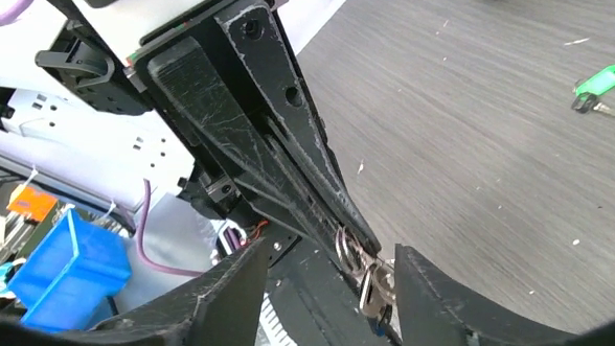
how much further forward from the fingertips to the green key at pixel <598, 86>
[centimeters] Tell me briefly. Answer: 28.4 cm in the pointing direction.
Tell me the sideways distance I'd have to cover to line up with the green key at pixel <598, 86>. [centimeters] Tell me briefly. Answer: Close to 27.5 cm to the right.
